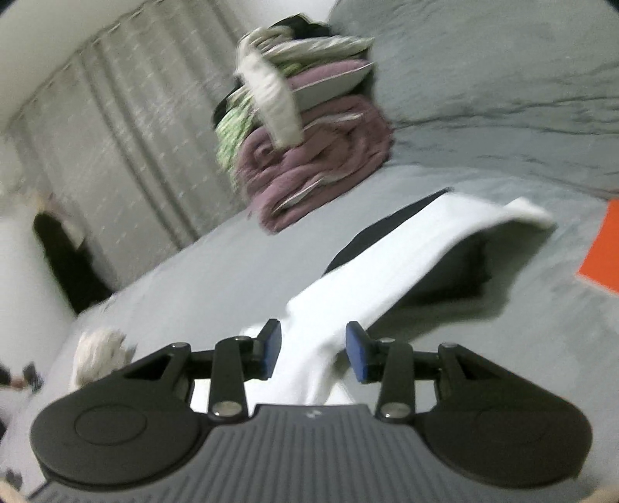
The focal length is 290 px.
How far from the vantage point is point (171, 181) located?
6.726 ft

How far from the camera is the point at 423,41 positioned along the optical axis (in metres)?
0.498

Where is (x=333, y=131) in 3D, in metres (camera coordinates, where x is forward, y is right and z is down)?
(0.800, 0.061, -0.371)

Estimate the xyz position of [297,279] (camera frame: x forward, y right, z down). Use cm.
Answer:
(52.5, -2.8, 4.2)

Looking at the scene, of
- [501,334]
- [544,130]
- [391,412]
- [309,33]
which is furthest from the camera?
[309,33]

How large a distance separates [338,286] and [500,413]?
289mm

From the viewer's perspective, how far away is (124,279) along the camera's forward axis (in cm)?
216.2

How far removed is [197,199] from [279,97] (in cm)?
167.8

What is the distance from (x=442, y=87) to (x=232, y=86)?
1966mm

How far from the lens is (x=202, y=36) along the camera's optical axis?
1.711 meters

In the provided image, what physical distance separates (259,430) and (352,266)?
0.984ft

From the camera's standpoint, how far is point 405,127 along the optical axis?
747 mm

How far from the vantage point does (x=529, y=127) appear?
35.5 centimetres

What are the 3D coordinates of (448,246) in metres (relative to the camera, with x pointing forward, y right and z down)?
(0.263, 0.134, -0.010)

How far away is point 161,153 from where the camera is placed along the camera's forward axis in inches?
77.32

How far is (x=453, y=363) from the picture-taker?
0.079 metres

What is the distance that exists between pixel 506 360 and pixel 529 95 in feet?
1.376

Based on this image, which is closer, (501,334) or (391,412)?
(391,412)

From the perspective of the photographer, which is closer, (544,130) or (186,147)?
(544,130)

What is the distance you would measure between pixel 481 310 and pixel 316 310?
18.8 cm

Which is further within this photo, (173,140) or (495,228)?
(173,140)

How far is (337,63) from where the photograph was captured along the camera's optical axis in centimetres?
74.4

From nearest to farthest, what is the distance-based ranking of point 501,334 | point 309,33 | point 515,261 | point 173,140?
point 501,334 < point 515,261 < point 309,33 < point 173,140
